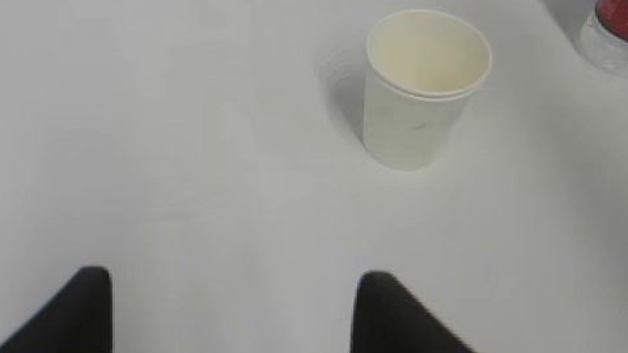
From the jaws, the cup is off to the right as seen in the photo.
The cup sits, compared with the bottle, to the left in the photo.
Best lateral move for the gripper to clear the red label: left.
